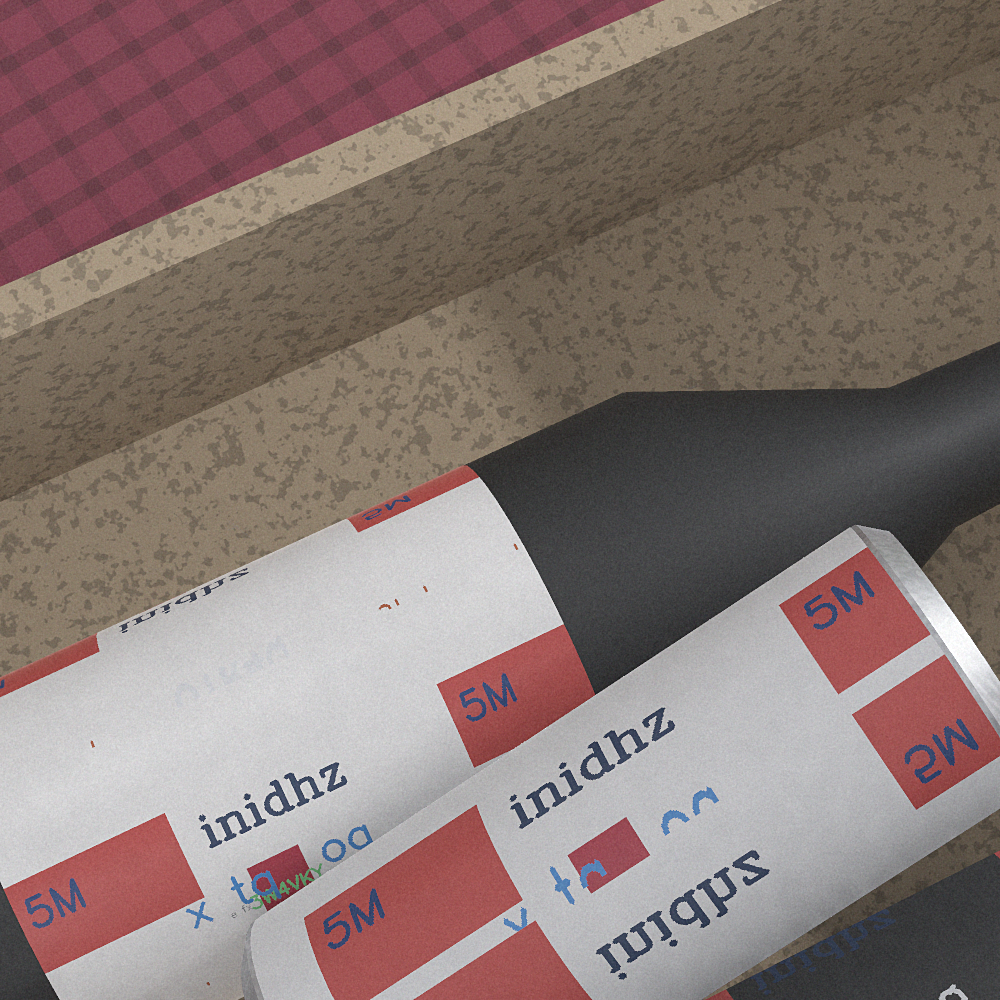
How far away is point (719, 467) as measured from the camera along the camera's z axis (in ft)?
1.277

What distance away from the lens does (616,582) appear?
1.247 ft

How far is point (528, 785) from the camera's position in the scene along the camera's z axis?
13.48 inches

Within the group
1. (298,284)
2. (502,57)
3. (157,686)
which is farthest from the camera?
(502,57)

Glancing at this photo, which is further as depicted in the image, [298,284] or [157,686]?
[298,284]

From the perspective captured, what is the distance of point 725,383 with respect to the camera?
1.556 ft

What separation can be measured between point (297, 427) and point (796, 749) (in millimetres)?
181

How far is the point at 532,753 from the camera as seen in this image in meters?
0.349

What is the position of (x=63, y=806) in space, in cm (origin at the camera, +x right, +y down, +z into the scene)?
(-7.8, 5.4, 36.7)

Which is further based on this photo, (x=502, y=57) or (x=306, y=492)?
(x=502, y=57)

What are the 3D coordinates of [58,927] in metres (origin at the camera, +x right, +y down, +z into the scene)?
(-0.078, 0.075, 0.365)

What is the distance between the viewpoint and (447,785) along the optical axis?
0.377 m

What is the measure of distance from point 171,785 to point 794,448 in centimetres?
13.4

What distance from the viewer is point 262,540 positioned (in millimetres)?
463

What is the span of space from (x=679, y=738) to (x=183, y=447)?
0.178m

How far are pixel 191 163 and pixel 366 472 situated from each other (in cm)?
9.2

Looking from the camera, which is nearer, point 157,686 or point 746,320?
point 157,686

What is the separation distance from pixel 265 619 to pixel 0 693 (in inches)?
2.07

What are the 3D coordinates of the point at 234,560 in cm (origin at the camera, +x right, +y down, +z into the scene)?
(-5.9, 1.4, 46.2)

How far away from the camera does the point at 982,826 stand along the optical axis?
1.443ft

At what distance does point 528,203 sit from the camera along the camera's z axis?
45.5cm

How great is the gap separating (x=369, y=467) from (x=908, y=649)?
173mm

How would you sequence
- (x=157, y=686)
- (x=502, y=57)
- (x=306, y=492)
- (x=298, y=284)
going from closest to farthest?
(x=157, y=686)
(x=298, y=284)
(x=306, y=492)
(x=502, y=57)
